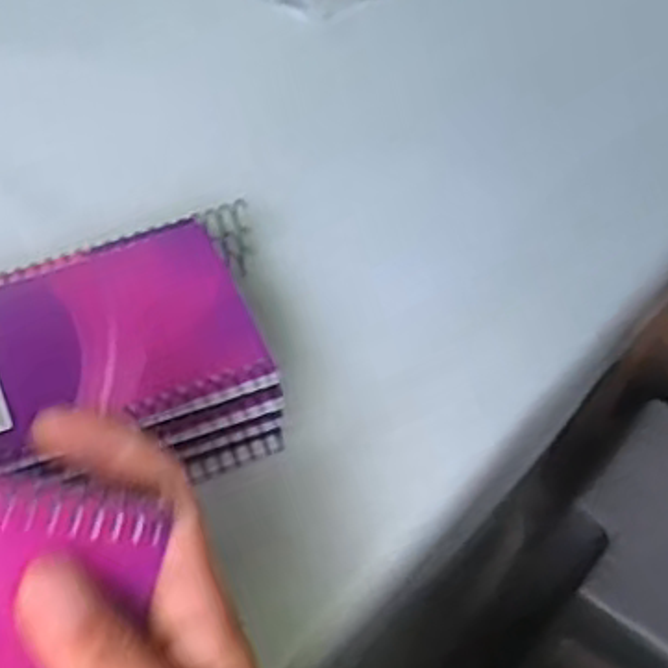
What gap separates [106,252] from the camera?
40.7cm

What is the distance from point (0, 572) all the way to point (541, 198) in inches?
15.84

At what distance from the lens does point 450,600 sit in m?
0.978

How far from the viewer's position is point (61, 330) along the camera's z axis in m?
0.382

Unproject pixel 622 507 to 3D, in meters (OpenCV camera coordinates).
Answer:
(0.226, 0.139, 0.862)

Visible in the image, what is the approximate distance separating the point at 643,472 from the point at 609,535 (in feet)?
0.187

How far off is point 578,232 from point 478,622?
52.1 centimetres

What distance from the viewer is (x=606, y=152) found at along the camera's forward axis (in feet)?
1.865

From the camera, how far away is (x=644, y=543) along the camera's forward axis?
84.1 cm

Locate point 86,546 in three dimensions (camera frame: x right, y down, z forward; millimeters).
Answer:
(-60, 52, 245)

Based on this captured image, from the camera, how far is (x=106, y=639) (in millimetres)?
237

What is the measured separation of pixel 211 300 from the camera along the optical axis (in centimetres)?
39.1

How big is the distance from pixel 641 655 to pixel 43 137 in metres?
0.598

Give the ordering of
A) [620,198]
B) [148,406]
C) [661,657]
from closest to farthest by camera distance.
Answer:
[148,406] < [620,198] < [661,657]

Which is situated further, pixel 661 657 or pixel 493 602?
pixel 493 602

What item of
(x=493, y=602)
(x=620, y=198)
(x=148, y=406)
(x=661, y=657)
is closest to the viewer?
(x=148, y=406)

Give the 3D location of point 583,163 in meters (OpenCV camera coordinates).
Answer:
(0.127, -0.087, 0.568)

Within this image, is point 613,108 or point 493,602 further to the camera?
point 493,602

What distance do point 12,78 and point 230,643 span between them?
14.33 inches

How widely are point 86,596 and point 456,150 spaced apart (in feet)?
1.265

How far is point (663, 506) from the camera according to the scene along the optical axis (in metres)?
0.850

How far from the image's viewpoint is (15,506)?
23.3 centimetres
